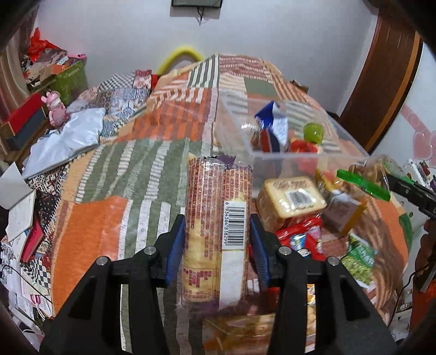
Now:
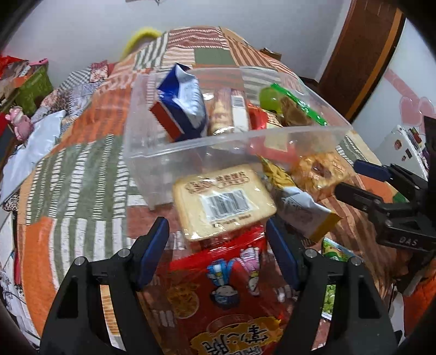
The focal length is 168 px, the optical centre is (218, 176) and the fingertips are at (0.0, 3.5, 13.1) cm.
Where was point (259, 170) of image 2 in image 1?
[313, 181]
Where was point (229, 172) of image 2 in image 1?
[297, 179]
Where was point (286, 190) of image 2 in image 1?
[333, 192]
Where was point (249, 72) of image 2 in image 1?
[291, 107]
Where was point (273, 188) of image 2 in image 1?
[324, 192]
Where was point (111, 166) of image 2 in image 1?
[189, 165]
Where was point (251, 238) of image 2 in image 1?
[314, 220]
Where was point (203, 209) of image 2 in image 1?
[288, 199]
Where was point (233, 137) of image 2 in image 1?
[301, 156]
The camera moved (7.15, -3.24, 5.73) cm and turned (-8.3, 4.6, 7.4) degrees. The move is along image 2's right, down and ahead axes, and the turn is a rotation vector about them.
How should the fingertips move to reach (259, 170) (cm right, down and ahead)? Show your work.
In image 1: (313, 181)
Lens distortion: too large to triangulate
Depth ≈ 14.5 cm
Right of the camera = (x − centre x) × depth ÷ focal length = (259 − 218) × 14.5 ÷ 168 = 3.5 cm
Down from the camera = (y − centre y) × depth ÷ focal length = (170 − 176) × 14.5 ÷ 168 = -0.5 cm
Offset = (right, down, depth) − fingertips = (3.5, -0.5, 14.5) − (0.0, 3.5, 13.1) = (3.5, -4.0, 1.4) cm
Between the fingers? no
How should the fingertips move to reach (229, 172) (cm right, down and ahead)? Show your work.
In image 1: (297, 179)
Lens distortion: too large to triangulate
Depth ≈ 13.9 cm
Right of the camera = (x − centre x) × depth ÷ focal length = (229 − 218) × 13.9 ÷ 168 = 0.9 cm
Down from the camera = (y − centre y) × depth ÷ focal length = (172 − 176) × 13.9 ÷ 168 = -0.3 cm
Offset = (right, down, depth) − fingertips = (0.9, -0.3, 13.9) − (0.0, 3.5, 13.1) = (0.9, -3.8, 0.8) cm
Between the fingers? no
